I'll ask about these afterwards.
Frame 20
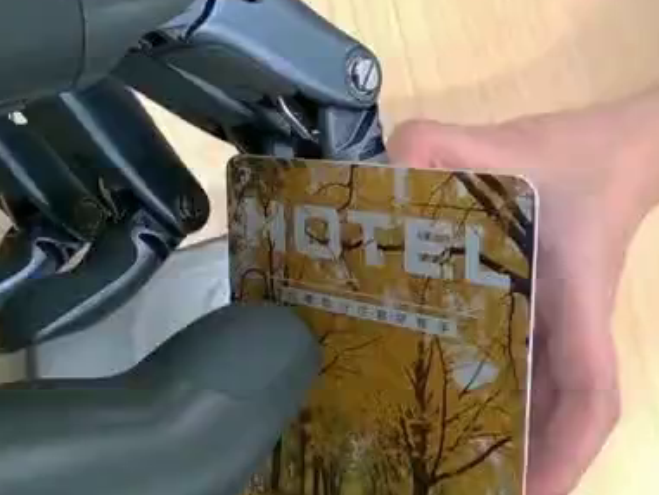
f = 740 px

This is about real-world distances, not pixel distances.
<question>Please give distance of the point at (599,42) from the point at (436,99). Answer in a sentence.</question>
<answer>Between the point at (599,42) and the point at (436,99), the distance is 12.1 centimetres.</answer>
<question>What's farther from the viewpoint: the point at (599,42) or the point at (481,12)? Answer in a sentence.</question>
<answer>Comparing how far the point at (599,42) and the point at (481,12) are from the camera, the farther is the point at (599,42).</answer>
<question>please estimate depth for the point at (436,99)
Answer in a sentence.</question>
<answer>The point at (436,99) has a depth from the camera of 27.7 centimetres.</answer>
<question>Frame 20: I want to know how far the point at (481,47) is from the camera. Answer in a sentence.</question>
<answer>The camera is separated from the point at (481,47) by 30.0 centimetres.</answer>
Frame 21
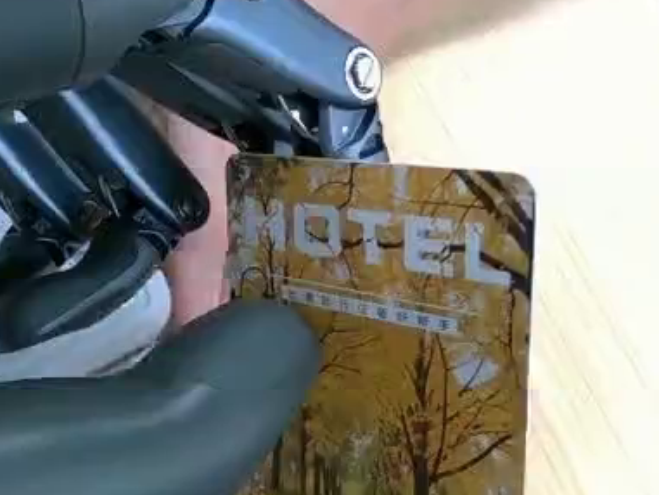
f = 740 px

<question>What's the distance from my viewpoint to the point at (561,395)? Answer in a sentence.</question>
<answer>The point at (561,395) lies at roughly 29.9 centimetres from the camera.</answer>
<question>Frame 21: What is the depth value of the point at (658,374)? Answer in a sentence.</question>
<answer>Along the camera's viewing axis, the point at (658,374) is 33.5 centimetres out.</answer>
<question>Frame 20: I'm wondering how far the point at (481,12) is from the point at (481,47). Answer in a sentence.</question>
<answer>The estimated distance from the point at (481,12) to the point at (481,47) is 1.6 centimetres.</answer>
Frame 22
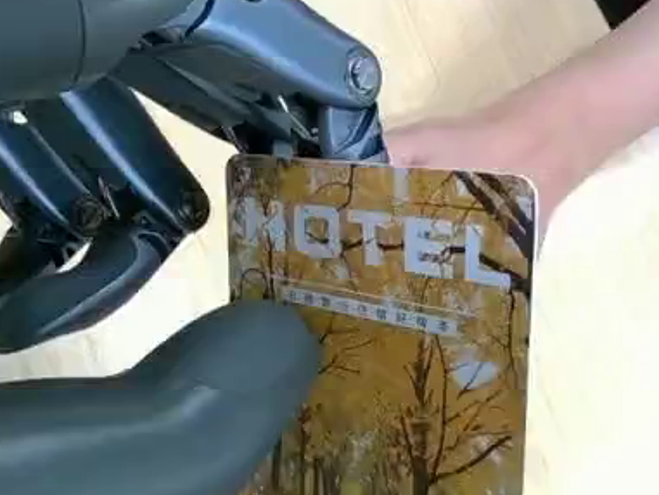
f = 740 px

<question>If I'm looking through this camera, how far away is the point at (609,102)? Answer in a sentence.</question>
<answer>From the lens, the point at (609,102) is about 33.5 centimetres away.</answer>
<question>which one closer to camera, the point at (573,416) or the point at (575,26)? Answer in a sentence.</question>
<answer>Of the point at (573,416) and the point at (575,26), the shallower in depth is the point at (573,416).</answer>
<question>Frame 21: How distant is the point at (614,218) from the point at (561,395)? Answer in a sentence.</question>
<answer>The point at (561,395) and the point at (614,218) are 11.0 centimetres apart.</answer>
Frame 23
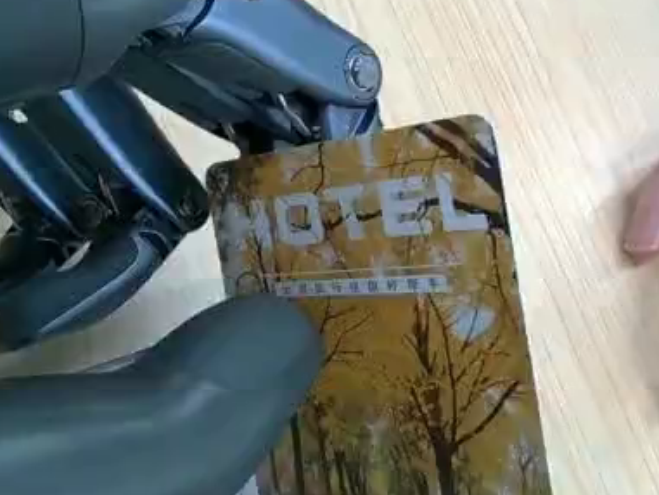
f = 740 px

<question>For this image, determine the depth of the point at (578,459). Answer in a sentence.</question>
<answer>Relative to the camera, the point at (578,459) sits at a depth of 23.4 centimetres.</answer>
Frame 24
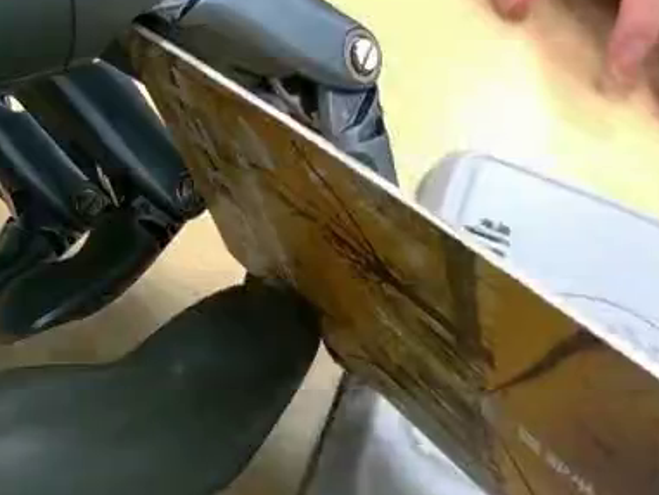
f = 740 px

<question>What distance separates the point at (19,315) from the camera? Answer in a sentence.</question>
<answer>Measured from the camera, the point at (19,315) is 14.3 centimetres away.</answer>
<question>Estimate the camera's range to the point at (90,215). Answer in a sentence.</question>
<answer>The point at (90,215) sits 15.4 centimetres from the camera.</answer>
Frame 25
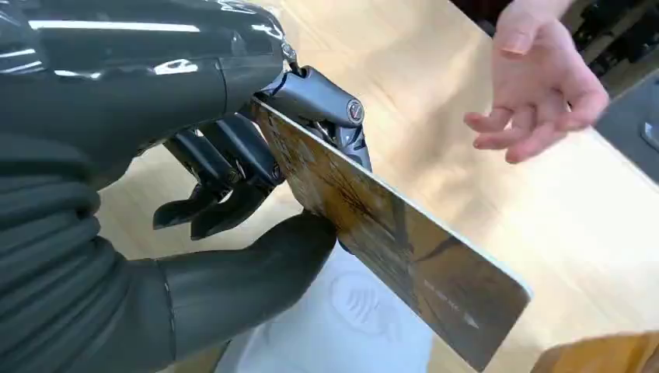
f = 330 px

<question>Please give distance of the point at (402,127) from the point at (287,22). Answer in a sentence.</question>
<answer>The real-world distance between the point at (402,127) and the point at (287,22) is approximately 13.9 centimetres.</answer>
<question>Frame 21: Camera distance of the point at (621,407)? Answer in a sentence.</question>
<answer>The point at (621,407) sits 31.4 centimetres from the camera.</answer>
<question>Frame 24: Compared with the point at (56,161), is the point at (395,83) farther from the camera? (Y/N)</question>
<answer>Y</answer>
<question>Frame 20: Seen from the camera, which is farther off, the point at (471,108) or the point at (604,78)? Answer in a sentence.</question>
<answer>Between the point at (471,108) and the point at (604,78), the object deeper in the scene is the point at (604,78).</answer>
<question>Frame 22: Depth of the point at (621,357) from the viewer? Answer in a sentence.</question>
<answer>From the lens, the point at (621,357) is about 36.8 centimetres away.</answer>
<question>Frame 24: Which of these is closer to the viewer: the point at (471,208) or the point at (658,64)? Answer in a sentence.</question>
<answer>Between the point at (471,208) and the point at (658,64), the lens is nearest to the point at (471,208).</answer>
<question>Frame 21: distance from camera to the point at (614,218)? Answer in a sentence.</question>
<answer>The point at (614,218) has a depth from the camera of 36.5 centimetres.</answer>
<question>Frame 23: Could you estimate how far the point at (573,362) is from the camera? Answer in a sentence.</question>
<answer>The distance from the camera to the point at (573,362) is 24.7 centimetres.</answer>
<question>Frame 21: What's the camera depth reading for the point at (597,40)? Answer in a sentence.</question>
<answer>The depth of the point at (597,40) is 42.4 centimetres.</answer>
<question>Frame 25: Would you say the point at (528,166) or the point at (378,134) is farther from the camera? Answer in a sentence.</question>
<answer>Of the point at (528,166) and the point at (378,134), the more distant from the viewpoint is the point at (528,166).</answer>
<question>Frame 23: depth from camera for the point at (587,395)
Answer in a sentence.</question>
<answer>Seen from the camera, the point at (587,395) lies at a depth of 24.6 centimetres.</answer>
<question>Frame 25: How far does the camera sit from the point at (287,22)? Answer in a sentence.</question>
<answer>From where the picture was taken, the point at (287,22) is about 29.8 centimetres away.</answer>
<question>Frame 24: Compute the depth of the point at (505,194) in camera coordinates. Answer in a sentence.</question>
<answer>Along the camera's viewing axis, the point at (505,194) is 17.4 centimetres out.</answer>
